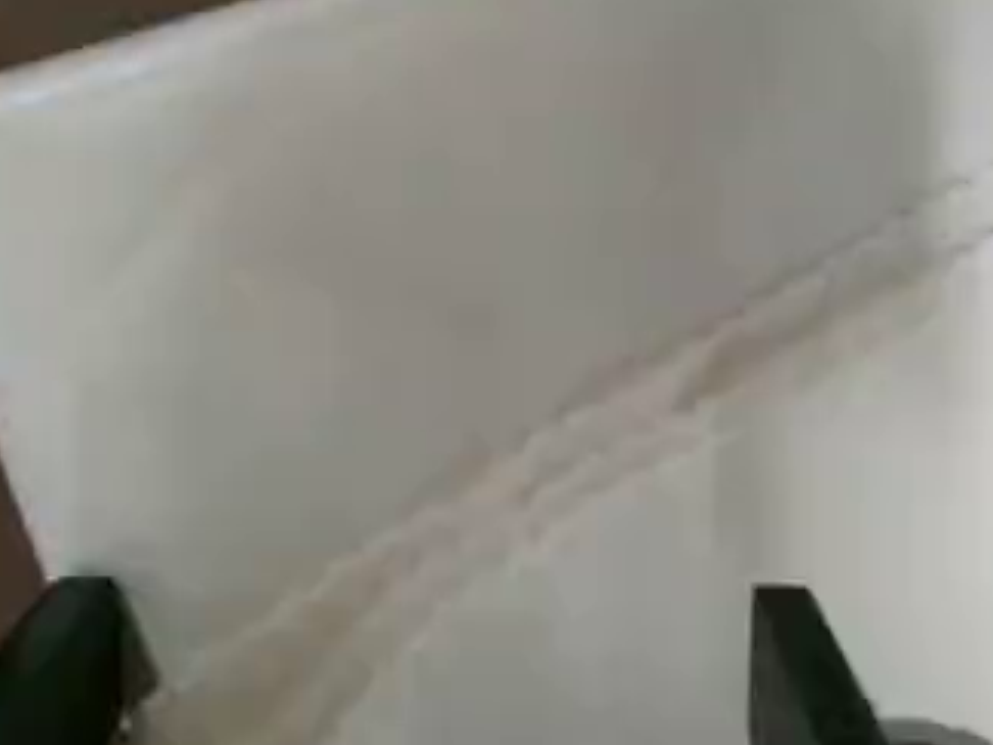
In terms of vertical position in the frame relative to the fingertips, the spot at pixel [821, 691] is further down.
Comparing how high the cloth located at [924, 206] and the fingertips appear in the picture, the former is higher.
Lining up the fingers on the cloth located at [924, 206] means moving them 7.4 cm right and 4.9 cm up.
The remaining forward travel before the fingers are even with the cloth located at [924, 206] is 4.2 cm.
